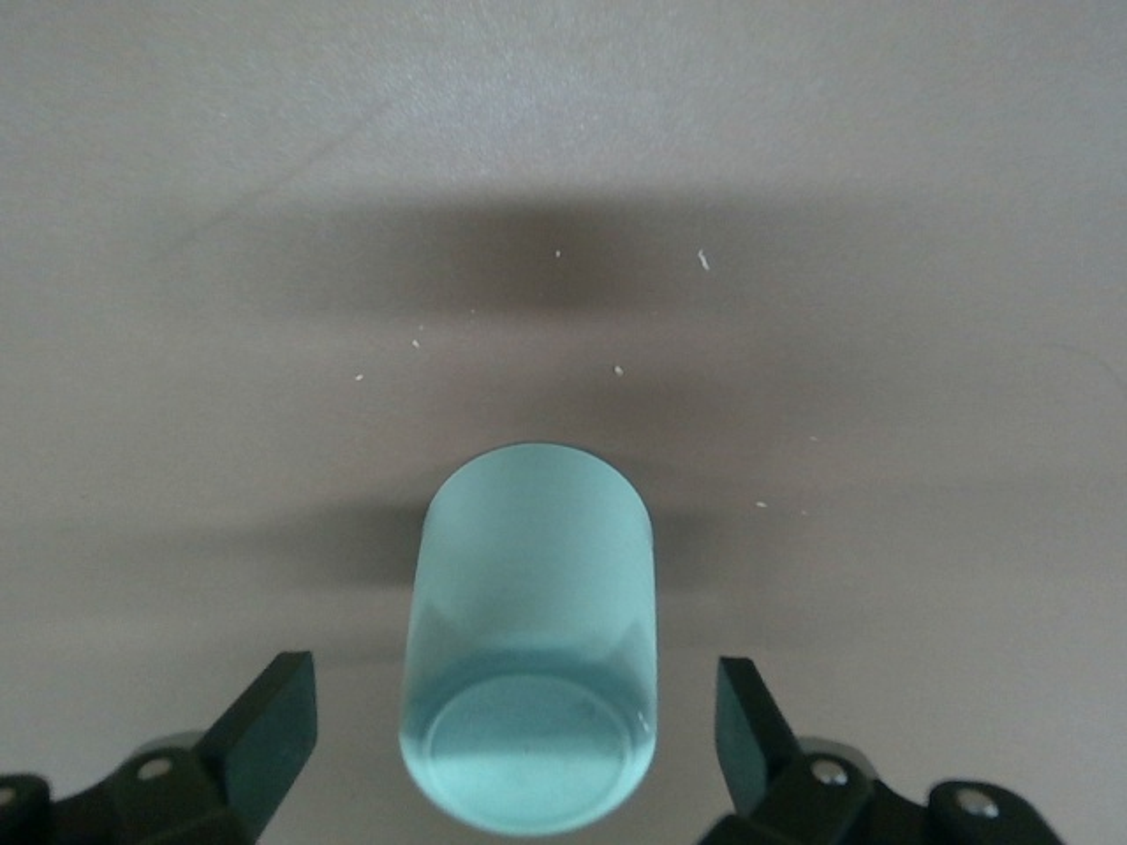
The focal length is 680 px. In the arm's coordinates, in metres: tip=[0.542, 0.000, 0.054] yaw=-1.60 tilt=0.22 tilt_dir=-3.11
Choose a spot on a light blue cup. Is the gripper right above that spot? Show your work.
Light blue cup: at (530, 690)
Where the gripper would land: (523, 673)
Error right in the picture ≈ 0.004 m
Error up in the picture ≈ 0.015 m (as if seen from straight overhead; perspective puts the point's pixel below the landing spot)
Picture right, in the arm's axes = (cos(yaw), sin(yaw)) = (cos(-1.60), sin(-1.60)) = (-0.029, -1.000)
Picture up, in the arm's axes = (-sin(yaw), cos(yaw)) = (1.000, -0.029)
Move = error right · picture right + error up · picture up = 0.004 · (-0.029, -1.000) + 0.015 · (1.000, -0.029) = (0.015, -0.004) m
New position = tip + move = (0.542, 0.000) + (0.015, -0.004) = (0.557, -0.004) m
Length of the move = √(0.015² + (-0.004)²) = 0.016 m
Lined up (within 0.02 m)? 0.016 < 0.02, so yes
